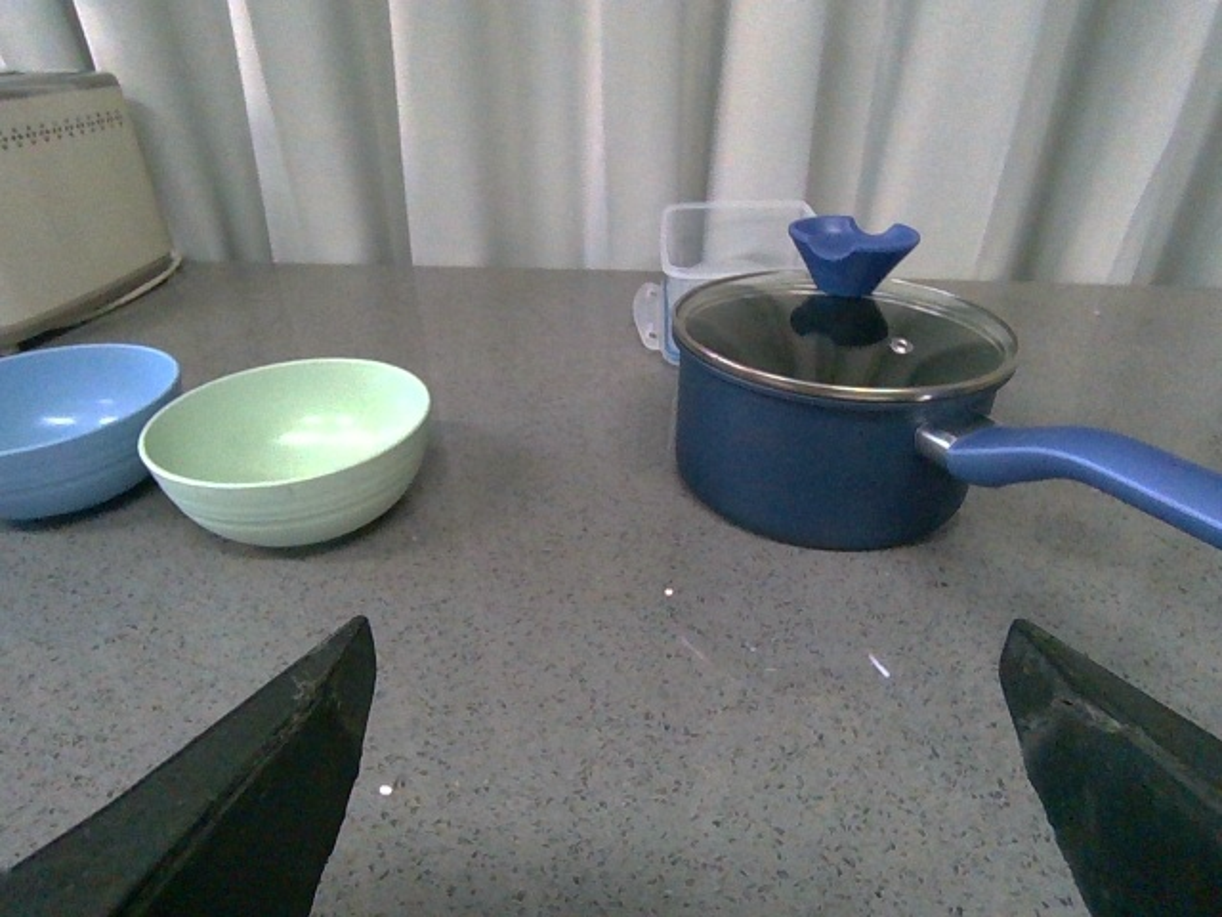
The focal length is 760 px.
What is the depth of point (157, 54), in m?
0.710
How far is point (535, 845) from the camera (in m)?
0.241
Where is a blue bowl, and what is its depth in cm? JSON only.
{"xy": [79, 402], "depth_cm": 45.8}
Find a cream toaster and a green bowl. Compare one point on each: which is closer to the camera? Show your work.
Cream toaster: pixel (86, 243), depth ≈ 65.9 cm
Green bowl: pixel (281, 453), depth ≈ 42.9 cm
Compare the depths: 42.9 < 65.9
Answer: green bowl
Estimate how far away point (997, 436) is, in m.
0.309
